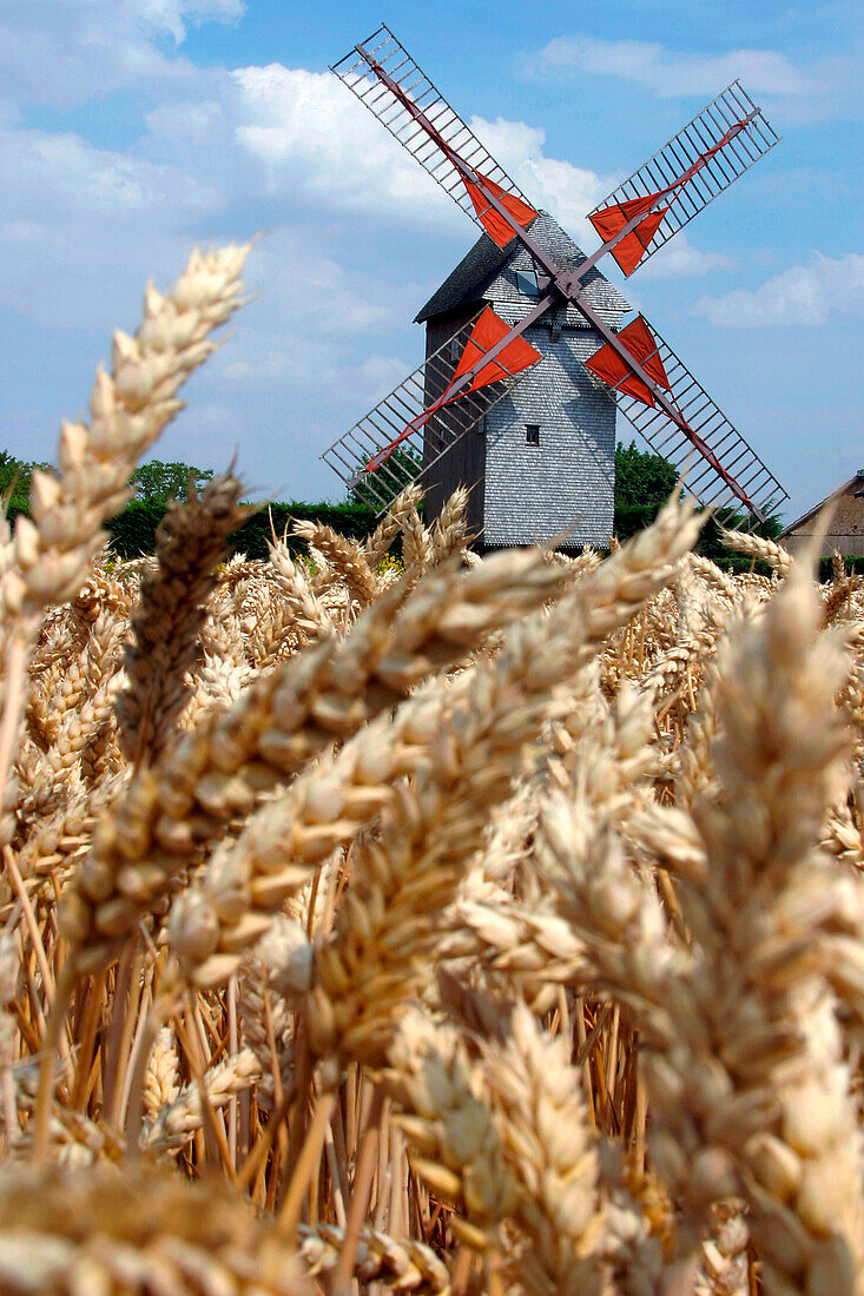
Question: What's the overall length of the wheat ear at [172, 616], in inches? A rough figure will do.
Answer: ~3 in

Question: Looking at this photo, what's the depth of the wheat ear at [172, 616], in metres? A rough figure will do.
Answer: ~0.41 m

